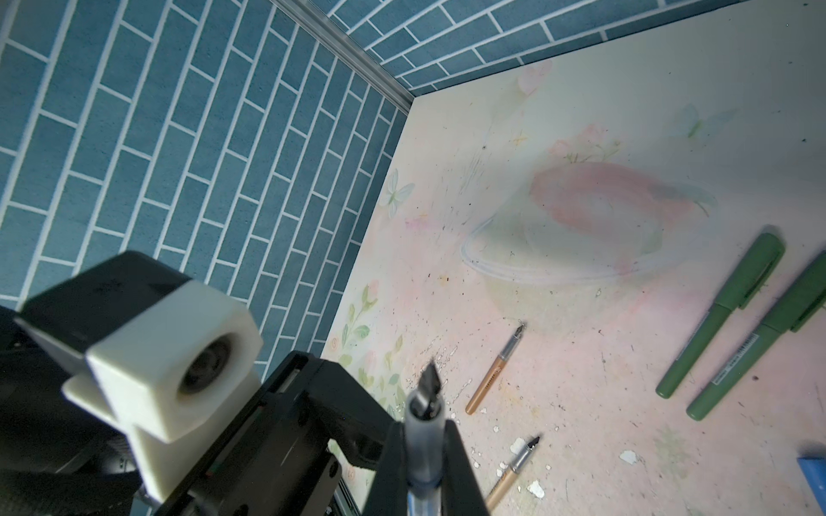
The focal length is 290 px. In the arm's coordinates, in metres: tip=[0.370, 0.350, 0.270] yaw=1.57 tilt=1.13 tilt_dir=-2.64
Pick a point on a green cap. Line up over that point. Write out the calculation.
Green cap: pixel (761, 259)
Going straight down, the gripper lands at: (625, 425)
Gap right in the picture ≈ 0.120 m
Gap up in the picture ≈ 0.104 m
Picture right, in the arm's axes = (cos(yaw), sin(yaw)) = (cos(1.57), sin(1.57)) = (0.001, 1.000)
Picture up, in the arm's axes = (-sin(yaw), cos(yaw)) = (-1.000, 0.001)
Move = gap right · picture right + gap up · picture up = 0.120 · (0.001, 1.000) + 0.104 · (-1.000, 0.001) = (-0.104, 0.120) m
New position = tip + move = (0.370, 0.350) + (-0.104, 0.120) = (0.266, 0.470) m
Length of the move = √((-0.104)² + 0.120²) = 0.159 m
Lined up before the move (within 0.02 m)? 0.159 ≥ 0.02, so no
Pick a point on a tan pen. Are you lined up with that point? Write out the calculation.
Tan pen: pixel (506, 353)
Going straight down, the gripper lands at: (625, 425)
Gap right in the picture ≈ -0.101 m
Gap up in the picture ≈ 0.071 m
Picture right, in the arm's axes = (cos(yaw), sin(yaw)) = (cos(1.57), sin(1.57)) = (0.001, 1.000)
Picture up, in the arm's axes = (-sin(yaw), cos(yaw)) = (-1.000, 0.001)
Move = gap right · picture right + gap up · picture up = -0.101 · (0.001, 1.000) + 0.071 · (-1.000, 0.001) = (-0.071, -0.101) m
New position = tip + move = (0.370, 0.350) + (-0.071, -0.101) = (0.299, 0.249) m
Length of the move = √((-0.071)² + (-0.101)²) = 0.123 m
Lined up (within 0.02 m)? 0.123 ≥ 0.02, so no
